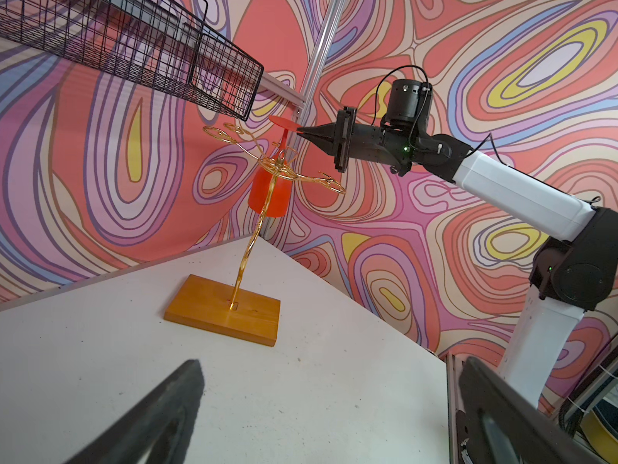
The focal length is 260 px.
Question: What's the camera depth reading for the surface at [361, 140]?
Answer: 434 millimetres

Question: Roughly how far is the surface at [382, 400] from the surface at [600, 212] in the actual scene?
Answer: 464 millimetres

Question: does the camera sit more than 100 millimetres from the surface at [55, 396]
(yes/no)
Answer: yes

